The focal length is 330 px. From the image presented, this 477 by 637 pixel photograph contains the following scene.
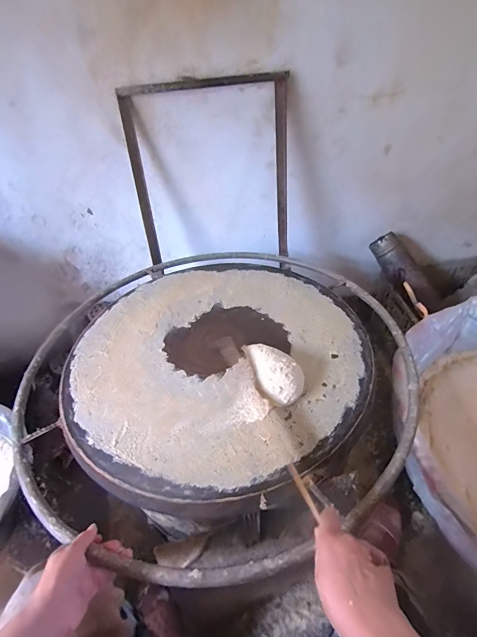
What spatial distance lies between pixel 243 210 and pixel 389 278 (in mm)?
568

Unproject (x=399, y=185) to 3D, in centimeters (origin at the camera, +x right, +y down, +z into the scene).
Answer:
(54.5, -45.0, 113.2)

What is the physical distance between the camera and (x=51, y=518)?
1.653 feet

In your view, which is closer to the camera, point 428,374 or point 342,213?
point 428,374

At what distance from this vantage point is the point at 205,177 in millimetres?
1044

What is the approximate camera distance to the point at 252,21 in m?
0.804

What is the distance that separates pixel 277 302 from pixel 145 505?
507 mm

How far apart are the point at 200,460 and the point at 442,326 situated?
2.347 feet

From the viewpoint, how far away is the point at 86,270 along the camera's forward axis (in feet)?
3.914

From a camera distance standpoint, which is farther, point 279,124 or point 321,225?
point 321,225

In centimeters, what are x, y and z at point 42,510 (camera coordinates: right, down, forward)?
(-30.2, 29.5, 51.4)

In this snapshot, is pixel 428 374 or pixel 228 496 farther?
pixel 428 374

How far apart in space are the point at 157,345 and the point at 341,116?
0.838 meters

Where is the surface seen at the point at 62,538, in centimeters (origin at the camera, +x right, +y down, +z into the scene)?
(-25.8, 32.2, 48.9)

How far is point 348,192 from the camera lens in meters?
1.135

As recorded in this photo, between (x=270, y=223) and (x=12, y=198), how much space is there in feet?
2.668

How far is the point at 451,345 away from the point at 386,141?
646 millimetres

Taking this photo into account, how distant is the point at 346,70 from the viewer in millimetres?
894

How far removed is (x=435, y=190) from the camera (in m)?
1.154

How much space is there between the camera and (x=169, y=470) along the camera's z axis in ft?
1.729

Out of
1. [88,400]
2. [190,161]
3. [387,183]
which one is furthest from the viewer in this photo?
[387,183]

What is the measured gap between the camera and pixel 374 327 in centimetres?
140.0

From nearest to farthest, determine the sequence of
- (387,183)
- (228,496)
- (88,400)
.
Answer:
(228,496) → (88,400) → (387,183)
